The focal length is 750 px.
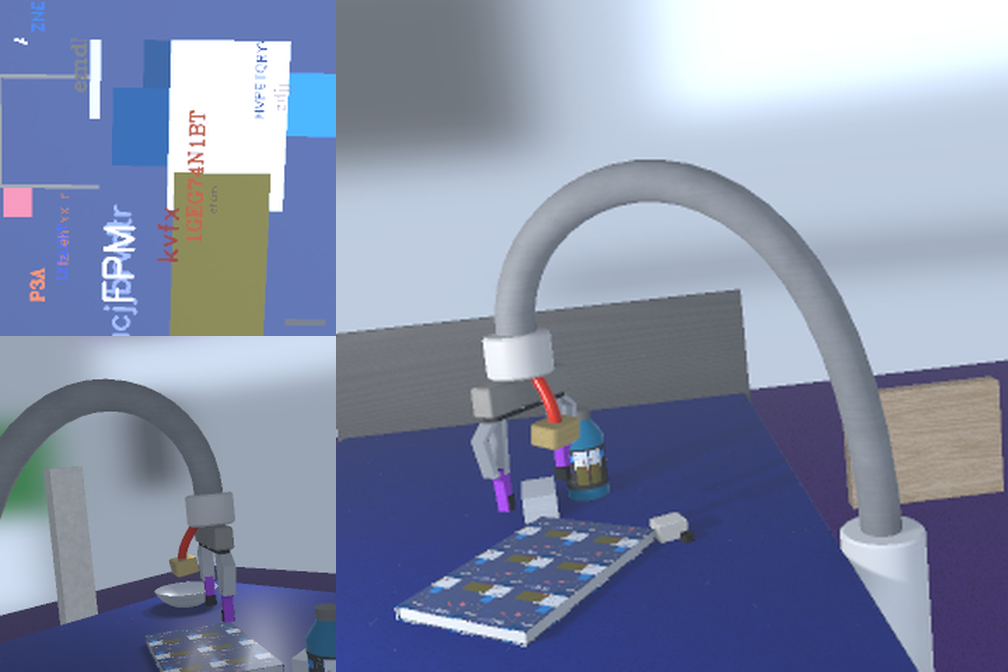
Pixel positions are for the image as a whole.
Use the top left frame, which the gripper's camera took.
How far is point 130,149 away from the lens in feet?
0.44

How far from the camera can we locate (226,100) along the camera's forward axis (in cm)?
13.3

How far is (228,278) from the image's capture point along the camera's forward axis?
142 millimetres

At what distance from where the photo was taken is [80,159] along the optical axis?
13.4 centimetres

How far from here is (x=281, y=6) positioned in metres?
0.13

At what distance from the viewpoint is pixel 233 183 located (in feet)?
0.45
